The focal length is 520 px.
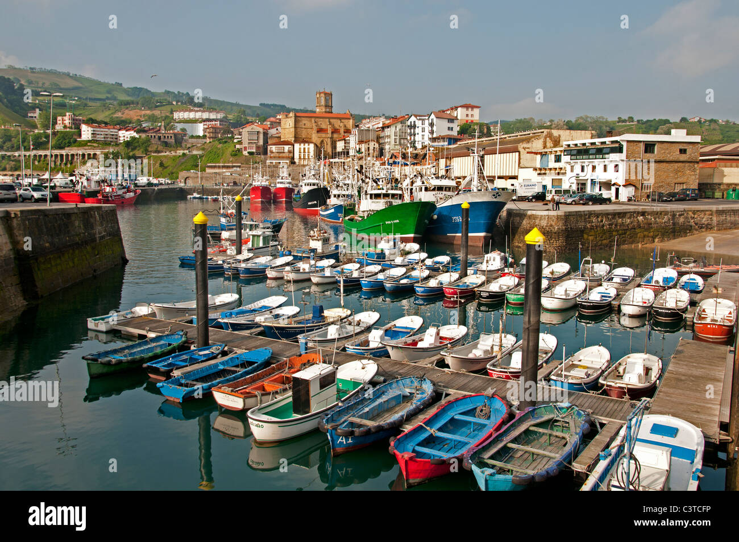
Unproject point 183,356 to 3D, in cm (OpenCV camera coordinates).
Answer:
(-609, 281, 1706)

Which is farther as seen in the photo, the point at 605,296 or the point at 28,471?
the point at 605,296

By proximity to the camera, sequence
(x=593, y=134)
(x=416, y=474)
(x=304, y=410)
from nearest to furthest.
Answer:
(x=416, y=474) → (x=304, y=410) → (x=593, y=134)

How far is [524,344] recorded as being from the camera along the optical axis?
513 inches

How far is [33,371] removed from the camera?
1814 centimetres

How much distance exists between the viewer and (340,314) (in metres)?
22.3

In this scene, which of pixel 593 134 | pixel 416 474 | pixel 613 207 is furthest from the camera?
pixel 593 134

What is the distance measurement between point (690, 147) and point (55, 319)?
2242 inches

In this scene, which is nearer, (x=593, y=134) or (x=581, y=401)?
(x=581, y=401)

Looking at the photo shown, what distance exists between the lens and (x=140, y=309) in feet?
77.0

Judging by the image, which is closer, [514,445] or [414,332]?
[514,445]

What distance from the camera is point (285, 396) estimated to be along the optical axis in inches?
544

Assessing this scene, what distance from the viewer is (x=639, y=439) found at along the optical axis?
10391mm

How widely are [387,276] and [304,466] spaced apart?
20.2 meters

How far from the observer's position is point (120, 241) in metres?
39.1

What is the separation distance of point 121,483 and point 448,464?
7137 mm

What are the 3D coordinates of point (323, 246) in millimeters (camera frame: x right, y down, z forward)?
(-3828, -2020, 43062)

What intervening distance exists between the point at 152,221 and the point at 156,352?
186 feet

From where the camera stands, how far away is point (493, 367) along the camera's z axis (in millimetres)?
16094

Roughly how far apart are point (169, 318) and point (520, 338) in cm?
1517

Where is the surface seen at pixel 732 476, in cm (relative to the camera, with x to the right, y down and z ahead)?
(759, 430, 1090)

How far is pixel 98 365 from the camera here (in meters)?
17.0

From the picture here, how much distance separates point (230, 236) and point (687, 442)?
42.9 metres
